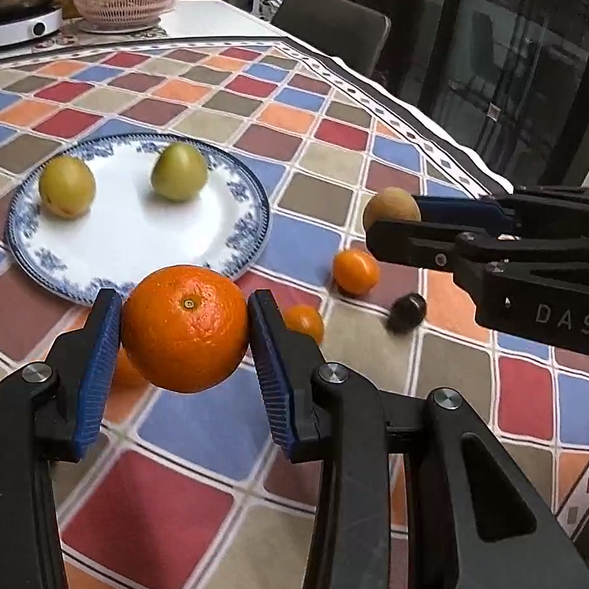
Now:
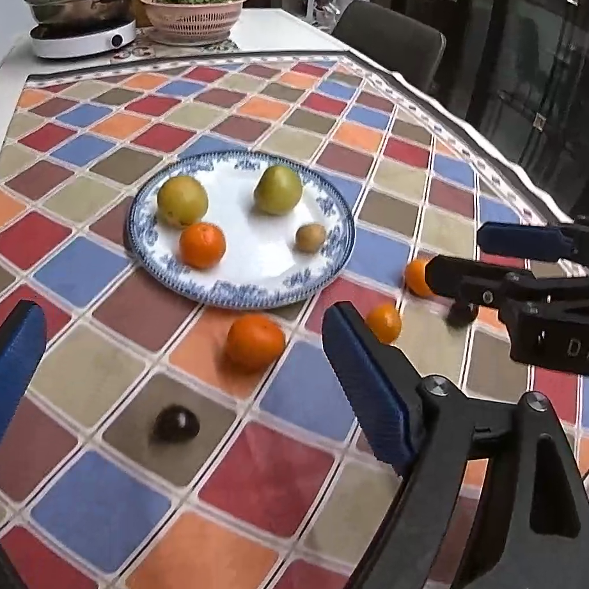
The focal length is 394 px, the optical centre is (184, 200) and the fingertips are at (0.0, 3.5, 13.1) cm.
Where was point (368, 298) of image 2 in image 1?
[284, 293]
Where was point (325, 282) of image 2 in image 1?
[228, 278]
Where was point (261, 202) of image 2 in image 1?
[158, 186]
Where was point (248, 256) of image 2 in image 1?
[136, 248]
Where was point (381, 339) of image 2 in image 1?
[289, 325]
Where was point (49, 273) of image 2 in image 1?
out of view
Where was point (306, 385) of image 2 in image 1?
[198, 410]
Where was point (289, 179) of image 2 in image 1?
[191, 158]
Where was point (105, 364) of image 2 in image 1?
out of view
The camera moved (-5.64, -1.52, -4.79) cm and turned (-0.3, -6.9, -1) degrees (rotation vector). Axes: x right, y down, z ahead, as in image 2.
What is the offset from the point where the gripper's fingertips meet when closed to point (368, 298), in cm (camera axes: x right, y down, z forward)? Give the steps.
In image 1: (284, 293)
Lens distortion: too large to triangulate
Depth by eye ≈ 30.5 cm
Right of the camera ≈ 15.8 cm
Down from the camera ≈ 8.4 cm
From the fingertips = (right, down, depth) - fingertips = (15.8, 8.4, 30.5) - (0.0, 3.5, 13.1) = (15.8, 4.9, 17.4) cm
If I closed now, would that point be between the fingertips? no
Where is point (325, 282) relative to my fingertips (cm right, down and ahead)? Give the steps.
In image 1: (228, 278)
Lens distortion: too large to triangulate
Depth by eye ≈ 30.6 cm
Right of the camera ≈ 11.6 cm
Down from the camera ≈ 6.8 cm
From the fingertips = (right, down, depth) - fingertips = (11.6, 6.8, 30.6) - (0.0, 3.5, 13.1) = (11.6, 3.3, 17.5) cm
If I closed now, would that point be between the fingertips? no
